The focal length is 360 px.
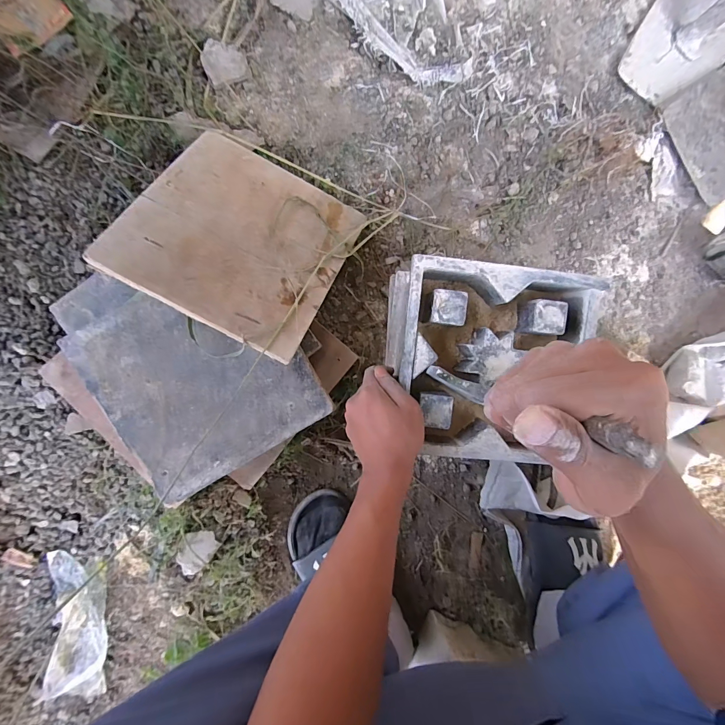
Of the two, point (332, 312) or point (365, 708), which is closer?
point (365, 708)

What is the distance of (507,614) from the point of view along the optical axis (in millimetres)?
569

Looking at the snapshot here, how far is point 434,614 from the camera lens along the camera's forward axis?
0.543 meters

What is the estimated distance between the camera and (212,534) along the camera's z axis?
0.506 metres

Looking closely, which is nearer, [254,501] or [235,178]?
[235,178]

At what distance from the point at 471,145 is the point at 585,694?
669 millimetres

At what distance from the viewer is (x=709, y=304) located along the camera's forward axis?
57.1cm

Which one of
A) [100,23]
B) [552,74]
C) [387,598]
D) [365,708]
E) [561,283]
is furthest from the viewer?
[552,74]

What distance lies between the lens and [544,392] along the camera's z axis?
0.165 m

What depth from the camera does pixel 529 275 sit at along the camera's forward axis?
40.9cm

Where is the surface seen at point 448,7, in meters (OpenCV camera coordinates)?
(0.121, -0.501, 0.506)

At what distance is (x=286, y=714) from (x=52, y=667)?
575mm

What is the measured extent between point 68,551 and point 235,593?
253 mm

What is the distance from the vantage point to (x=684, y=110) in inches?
20.67

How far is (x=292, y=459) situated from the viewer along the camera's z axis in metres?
0.547

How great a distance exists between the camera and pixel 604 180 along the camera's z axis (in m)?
0.540

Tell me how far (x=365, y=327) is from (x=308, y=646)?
1.257ft

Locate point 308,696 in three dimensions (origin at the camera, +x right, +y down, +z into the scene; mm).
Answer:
(-34, 210, 225)

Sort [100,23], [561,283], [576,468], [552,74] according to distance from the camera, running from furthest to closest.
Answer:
[552,74], [100,23], [561,283], [576,468]

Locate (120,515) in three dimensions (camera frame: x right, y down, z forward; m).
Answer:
(-0.351, 0.223, 0.521)

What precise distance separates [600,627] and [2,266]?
2.926 ft

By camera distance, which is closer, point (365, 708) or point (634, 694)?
point (365, 708)

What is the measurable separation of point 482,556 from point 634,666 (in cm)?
23.1
